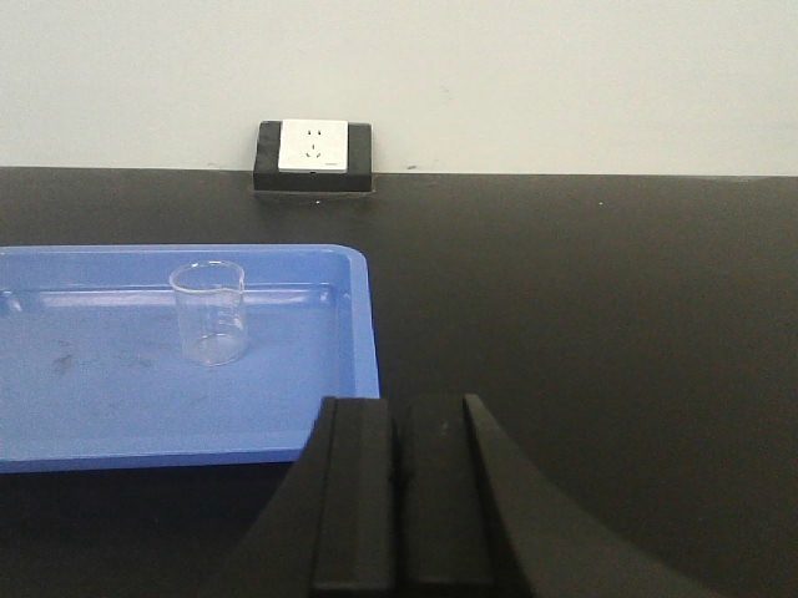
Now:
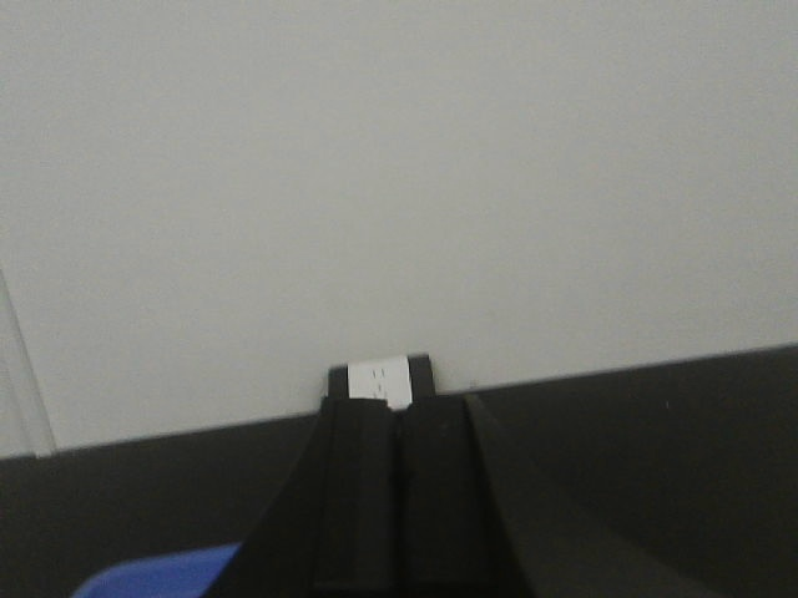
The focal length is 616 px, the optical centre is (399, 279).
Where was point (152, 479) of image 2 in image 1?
[52, 197]
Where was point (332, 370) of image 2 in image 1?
[264, 123]
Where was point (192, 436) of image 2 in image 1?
[101, 170]
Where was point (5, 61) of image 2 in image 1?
out of view
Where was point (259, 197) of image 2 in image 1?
out of view
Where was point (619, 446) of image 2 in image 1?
[549, 224]
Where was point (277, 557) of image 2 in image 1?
on the gripper
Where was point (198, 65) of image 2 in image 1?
out of view
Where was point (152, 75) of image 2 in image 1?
out of view
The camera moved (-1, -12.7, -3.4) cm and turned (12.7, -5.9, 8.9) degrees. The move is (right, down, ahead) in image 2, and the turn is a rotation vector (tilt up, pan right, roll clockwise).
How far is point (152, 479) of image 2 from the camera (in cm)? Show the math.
Same point in image 1: (52, 197)
Lens distortion: small
Corrected for the turn = (52, 197) rotated by (-12.7, 5.9, -8.9) degrees = (132, 382)
Disparity in y = 382 - 479 = -97 px
Pixels from centre = 382 - 279 = 103 px
Depth = (focal length * move down - pixels from centre * move ahead) / disparity = (616 * (-12.7) - 103 * (-3.4)) / (-97) = (-7823.2 - (-350.2)) / (-97) = -7473 / (-97) = 77.0 cm
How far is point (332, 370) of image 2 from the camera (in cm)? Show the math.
Same point in image 1: (264, 123)
Lens distortion: small
Corrected for the turn = (264, 123) rotated by (-12.7, 5.9, -8.9) degrees = (321, 281)
Disparity in y = 281 - 370 = -89 px
Pixels from centre = 281 - 279 = 2 px
Depth = (focal length * move down - pixels from centre * move ahead) / disparity = (616 * (-12.7) - 2 * (-3.4)) / (-89) = (-7823.2 - (-6.8)) / (-89) = -7816.4 / (-89) = 87.8 cm
